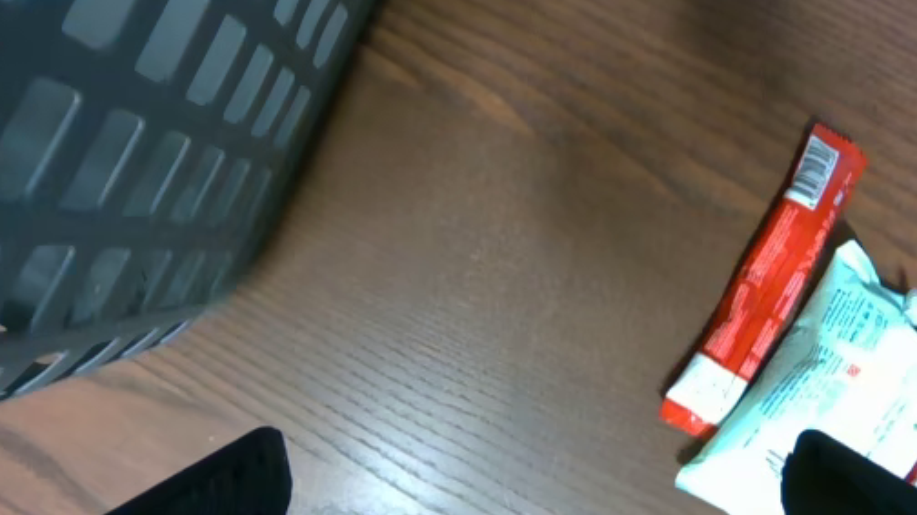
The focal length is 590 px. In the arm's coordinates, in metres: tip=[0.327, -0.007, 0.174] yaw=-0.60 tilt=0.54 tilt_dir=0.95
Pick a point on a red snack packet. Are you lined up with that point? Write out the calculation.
Red snack packet: at (759, 301)
Where the gripper would land: (524, 356)
Offset right in the image ≈ 0.107 m
Offset up in the image ≈ 0.027 m
Image right, in the arm's axes = (cos(yaw), sin(yaw)) = (cos(-0.60), sin(-0.60)) = (0.825, -0.565)
Image up, in the arm's axes = (-sin(yaw), cos(yaw)) = (0.565, 0.825)
Move = offset right × image right + offset up × image up = 0.107 × (0.825, -0.565) + 0.027 × (0.565, 0.825) = (0.104, -0.038) m
New position = tip + move = (0.327, -0.007) + (0.104, -0.038) = (0.431, -0.045) m
Distance to move = √(0.104² + (-0.038)²) = 0.111 m
Lined up (within 0.02 m)? 0.111 ≥ 0.02, so no
